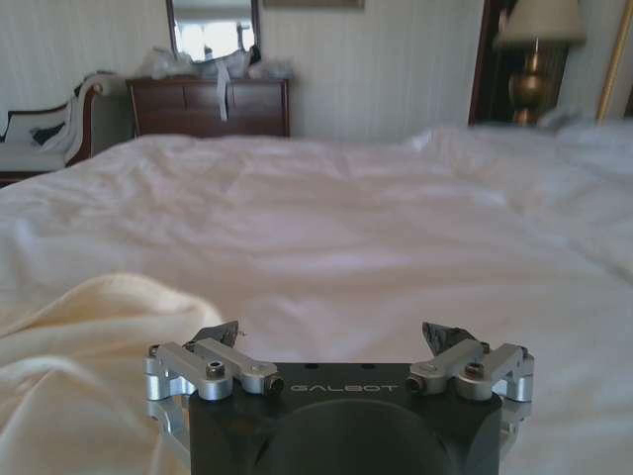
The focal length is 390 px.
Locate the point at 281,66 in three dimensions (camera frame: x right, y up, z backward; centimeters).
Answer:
(-22.3, 126.3, -280.7)

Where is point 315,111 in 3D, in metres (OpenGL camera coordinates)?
(0.026, 1.122, -3.365)

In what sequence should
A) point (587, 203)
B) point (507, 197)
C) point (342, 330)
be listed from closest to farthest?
point (342, 330) → point (587, 203) → point (507, 197)

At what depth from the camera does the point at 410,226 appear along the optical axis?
0.582 m

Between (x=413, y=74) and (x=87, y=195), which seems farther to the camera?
(x=413, y=74)

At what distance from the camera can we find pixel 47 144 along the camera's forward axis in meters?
2.807

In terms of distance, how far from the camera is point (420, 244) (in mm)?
518

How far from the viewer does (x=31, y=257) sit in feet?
1.583

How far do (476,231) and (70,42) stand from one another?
12.214 feet

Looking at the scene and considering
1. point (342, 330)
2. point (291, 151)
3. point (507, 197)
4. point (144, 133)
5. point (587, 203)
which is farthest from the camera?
point (144, 133)

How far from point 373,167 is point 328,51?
8.411ft

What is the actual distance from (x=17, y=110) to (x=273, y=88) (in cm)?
228.6

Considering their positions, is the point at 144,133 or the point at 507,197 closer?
the point at 507,197

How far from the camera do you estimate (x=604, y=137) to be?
1327 millimetres

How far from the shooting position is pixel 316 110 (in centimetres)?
336.2

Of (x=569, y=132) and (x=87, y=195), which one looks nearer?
(x=87, y=195)

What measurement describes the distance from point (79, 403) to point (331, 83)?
3362mm

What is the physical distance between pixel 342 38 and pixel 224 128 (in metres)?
1.248

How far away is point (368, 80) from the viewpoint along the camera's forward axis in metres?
3.284

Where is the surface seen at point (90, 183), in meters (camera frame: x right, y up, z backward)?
(-0.489, 0.125, -0.849)

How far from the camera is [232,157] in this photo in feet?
3.789

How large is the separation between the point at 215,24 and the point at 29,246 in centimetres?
310.1

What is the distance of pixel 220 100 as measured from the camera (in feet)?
9.209
